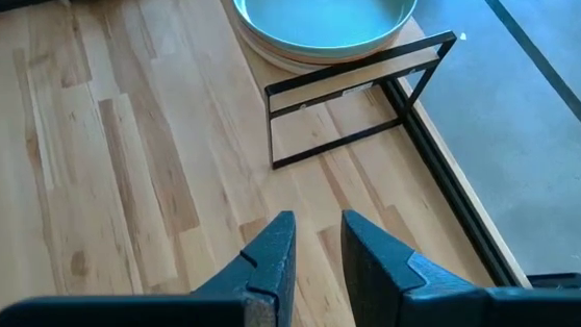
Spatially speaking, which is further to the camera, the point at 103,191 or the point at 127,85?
the point at 127,85

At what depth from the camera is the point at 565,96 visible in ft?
5.068

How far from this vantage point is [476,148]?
4.685ft

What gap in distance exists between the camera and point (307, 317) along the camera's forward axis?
401 millimetres

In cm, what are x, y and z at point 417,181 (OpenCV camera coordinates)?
(17.6, 2.6, 47.2)

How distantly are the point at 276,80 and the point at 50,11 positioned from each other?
462 mm

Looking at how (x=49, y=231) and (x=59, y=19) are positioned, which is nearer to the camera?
(x=49, y=231)

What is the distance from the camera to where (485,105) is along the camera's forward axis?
1.510 meters

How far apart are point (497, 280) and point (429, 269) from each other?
442 millimetres

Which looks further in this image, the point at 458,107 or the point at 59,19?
the point at 458,107

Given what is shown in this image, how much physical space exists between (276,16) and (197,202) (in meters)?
0.250

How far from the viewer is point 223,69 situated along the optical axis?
52.6 cm

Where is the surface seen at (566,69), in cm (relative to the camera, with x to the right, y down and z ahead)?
(131.4, -44.8, 160.5)

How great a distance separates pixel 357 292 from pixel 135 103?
49.2cm

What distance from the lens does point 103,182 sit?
17.67 inches

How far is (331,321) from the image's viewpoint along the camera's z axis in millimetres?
400

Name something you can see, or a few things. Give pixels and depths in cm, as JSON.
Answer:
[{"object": "pale sage green plate", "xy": [325, 9], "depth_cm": 34.7}]

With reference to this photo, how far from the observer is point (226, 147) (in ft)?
1.565
